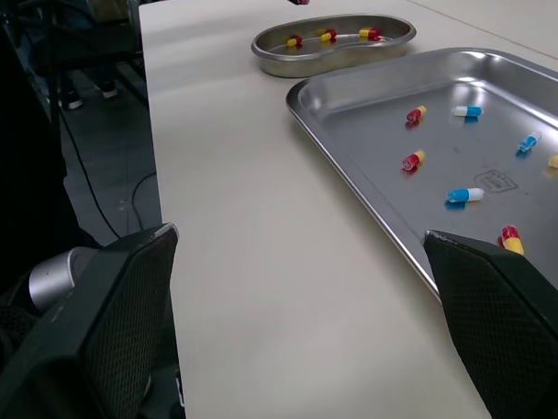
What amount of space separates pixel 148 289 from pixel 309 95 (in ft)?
0.867

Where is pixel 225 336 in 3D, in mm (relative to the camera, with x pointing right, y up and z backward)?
(-25, -59, -164)

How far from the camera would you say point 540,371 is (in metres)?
0.060

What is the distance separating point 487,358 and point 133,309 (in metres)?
0.074

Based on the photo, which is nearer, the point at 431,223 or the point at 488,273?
the point at 488,273

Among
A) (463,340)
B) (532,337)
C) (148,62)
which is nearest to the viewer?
(532,337)

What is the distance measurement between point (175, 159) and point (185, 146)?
1.9cm

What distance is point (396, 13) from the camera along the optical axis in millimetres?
533

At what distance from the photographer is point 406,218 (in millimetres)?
212

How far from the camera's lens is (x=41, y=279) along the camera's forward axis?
1.144 ft

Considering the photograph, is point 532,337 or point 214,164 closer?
point 532,337

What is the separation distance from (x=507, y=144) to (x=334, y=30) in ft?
0.883

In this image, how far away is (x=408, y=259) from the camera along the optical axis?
165 mm

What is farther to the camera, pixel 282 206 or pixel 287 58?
pixel 287 58

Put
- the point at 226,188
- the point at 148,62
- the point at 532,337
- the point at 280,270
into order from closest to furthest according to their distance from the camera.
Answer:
1. the point at 532,337
2. the point at 280,270
3. the point at 226,188
4. the point at 148,62

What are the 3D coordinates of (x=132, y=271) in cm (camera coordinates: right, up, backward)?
(-3.0, -1.3, -7.2)

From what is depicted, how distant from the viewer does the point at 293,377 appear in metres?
0.148

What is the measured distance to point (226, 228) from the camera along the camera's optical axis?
0.218 metres

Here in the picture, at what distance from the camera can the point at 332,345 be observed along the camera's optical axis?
0.156m

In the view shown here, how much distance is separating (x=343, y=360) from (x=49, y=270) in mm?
330

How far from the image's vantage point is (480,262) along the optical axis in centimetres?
7.6

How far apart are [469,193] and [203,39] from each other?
42.2 centimetres

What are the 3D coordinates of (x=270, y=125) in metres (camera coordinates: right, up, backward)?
(-0.008, 0.071, -0.305)
